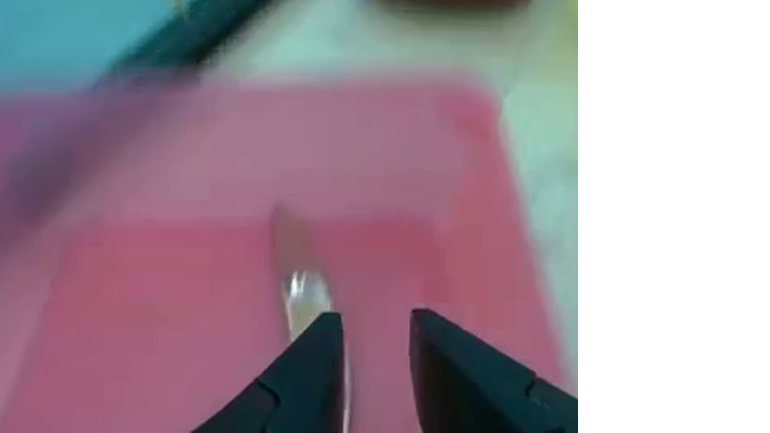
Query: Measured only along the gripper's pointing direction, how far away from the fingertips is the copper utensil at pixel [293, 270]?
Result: 10.2 centimeters
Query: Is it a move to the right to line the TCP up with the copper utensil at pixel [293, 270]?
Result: no
